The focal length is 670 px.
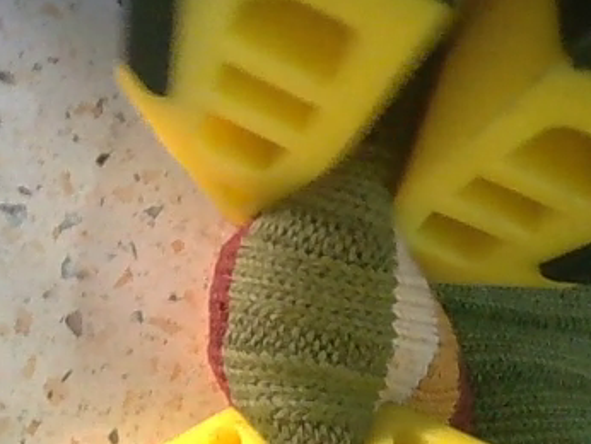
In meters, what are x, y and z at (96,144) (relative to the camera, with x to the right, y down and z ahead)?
(-0.031, -0.012, 0.106)

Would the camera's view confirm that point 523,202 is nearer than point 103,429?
Yes

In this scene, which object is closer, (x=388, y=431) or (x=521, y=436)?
(x=388, y=431)

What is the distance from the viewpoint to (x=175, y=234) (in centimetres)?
10.8

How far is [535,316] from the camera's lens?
11.7 centimetres

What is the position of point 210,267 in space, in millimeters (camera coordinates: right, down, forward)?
(-14, 7, 109)

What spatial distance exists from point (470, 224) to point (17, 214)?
66mm

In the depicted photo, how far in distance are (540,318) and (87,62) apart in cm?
8.8

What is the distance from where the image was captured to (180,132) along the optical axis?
0.079 metres

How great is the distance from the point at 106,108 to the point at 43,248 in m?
0.024

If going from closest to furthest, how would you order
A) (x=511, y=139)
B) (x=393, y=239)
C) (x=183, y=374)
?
1. (x=511, y=139)
2. (x=393, y=239)
3. (x=183, y=374)

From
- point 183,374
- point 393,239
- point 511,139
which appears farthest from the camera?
point 183,374

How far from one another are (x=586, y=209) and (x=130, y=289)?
0.068m

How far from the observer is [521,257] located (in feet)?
0.251

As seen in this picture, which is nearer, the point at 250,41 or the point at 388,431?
the point at 250,41

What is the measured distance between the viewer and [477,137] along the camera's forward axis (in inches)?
2.43

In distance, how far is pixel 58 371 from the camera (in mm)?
98

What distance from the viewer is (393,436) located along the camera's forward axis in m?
0.081

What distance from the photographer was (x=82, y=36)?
108mm

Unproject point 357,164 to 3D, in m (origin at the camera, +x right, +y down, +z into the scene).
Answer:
(0.007, -0.007, 0.078)

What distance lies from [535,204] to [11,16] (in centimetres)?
8.4

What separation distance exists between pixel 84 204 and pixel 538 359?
0.263 feet

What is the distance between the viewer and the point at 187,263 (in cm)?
10.8
